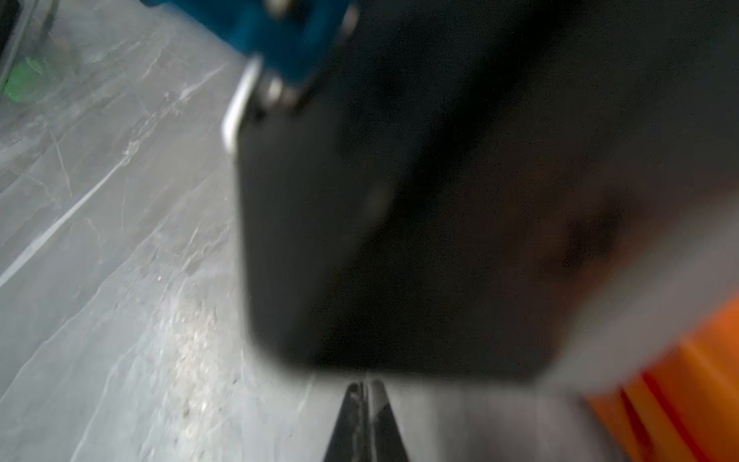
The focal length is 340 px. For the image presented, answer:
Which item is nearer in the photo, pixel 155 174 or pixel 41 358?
pixel 41 358

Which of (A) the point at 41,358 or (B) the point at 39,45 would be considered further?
(B) the point at 39,45

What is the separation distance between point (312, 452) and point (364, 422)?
0.300 ft

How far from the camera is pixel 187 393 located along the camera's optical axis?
0.159 m

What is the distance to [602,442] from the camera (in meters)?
0.152

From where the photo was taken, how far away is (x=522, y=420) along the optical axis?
155mm

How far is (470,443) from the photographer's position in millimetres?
152

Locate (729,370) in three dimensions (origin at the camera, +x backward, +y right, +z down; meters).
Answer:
(-0.088, 0.090, 0.033)

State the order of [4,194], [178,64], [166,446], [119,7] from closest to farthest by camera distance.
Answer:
[166,446]
[4,194]
[178,64]
[119,7]

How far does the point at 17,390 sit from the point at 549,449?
24.2 cm

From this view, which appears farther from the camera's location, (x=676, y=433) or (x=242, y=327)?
(x=242, y=327)

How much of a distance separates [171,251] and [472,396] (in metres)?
0.171

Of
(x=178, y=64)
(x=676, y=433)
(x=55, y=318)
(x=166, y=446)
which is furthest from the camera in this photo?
(x=178, y=64)

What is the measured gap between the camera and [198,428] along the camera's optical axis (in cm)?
15.4

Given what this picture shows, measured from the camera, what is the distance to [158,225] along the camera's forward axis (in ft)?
0.636

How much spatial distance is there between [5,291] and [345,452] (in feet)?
0.719

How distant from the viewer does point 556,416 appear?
156mm

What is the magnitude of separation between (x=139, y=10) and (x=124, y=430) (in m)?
0.309

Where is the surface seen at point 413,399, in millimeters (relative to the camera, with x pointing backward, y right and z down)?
(-158, 20, 71)

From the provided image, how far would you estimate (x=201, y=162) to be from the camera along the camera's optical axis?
21.2cm

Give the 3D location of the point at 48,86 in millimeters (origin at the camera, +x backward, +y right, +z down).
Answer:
(-241, -243, -103)

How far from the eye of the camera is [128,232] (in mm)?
192

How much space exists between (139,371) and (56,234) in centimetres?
9.8
